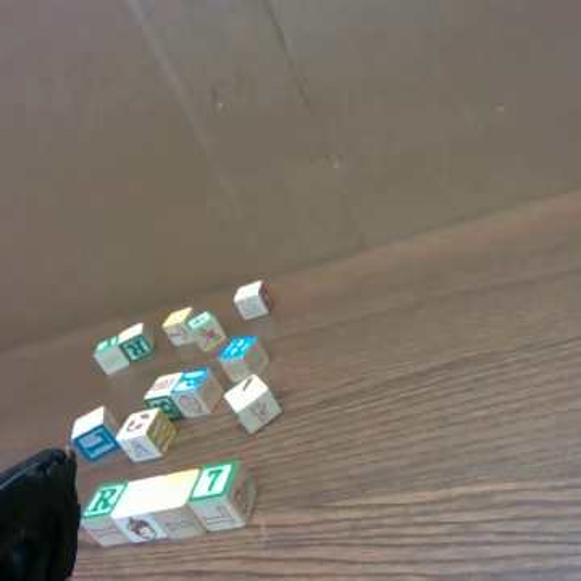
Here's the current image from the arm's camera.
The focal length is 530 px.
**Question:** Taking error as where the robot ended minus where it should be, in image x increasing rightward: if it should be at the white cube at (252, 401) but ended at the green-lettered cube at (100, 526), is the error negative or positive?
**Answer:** Negative

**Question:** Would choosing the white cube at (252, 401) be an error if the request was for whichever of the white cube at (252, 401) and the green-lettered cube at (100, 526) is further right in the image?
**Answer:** No

